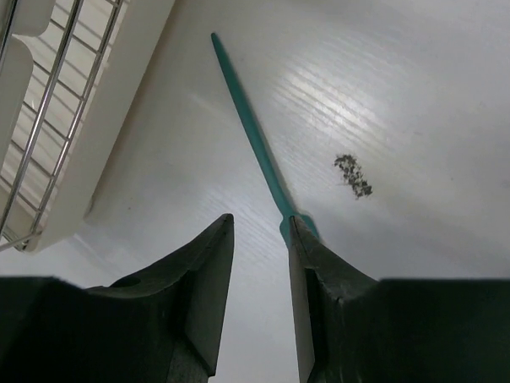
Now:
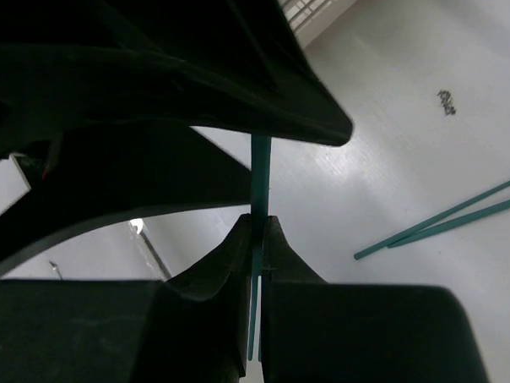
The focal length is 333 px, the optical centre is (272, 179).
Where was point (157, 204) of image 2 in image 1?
moved
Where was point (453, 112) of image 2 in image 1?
[367, 191]
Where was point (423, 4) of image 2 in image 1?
[268, 6]
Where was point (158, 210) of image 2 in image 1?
moved
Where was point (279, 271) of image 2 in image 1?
on the gripper
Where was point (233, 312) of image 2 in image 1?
on the gripper
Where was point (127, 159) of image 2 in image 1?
out of view
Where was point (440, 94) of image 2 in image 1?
[338, 162]
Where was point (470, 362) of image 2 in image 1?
on the gripper
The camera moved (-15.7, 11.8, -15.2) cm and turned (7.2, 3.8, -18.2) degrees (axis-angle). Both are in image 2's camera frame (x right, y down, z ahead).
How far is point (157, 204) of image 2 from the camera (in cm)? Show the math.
Match in image 1: it moved, so can't triangulate
Depth by eye ≈ 13.1 cm
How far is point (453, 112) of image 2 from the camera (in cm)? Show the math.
Match in image 1: (367, 191)
Lens distortion: small
With the camera's turn undone = (367, 191) rotated by (-7.2, -3.8, 18.2) degrees = (330, 258)
Shift in y = 258 − 112 = 146 px
Pixels from centre = 258 − 179 = 79 px
Depth = (focal length × move down − pixels from centre × move ahead) ÷ shift = (333 × 11.8 − 79 × (-15.2)) ÷ 146 = (3929.4 − (-1200.8)) ÷ 146 = 5130.2 ÷ 146 = 35.1 cm
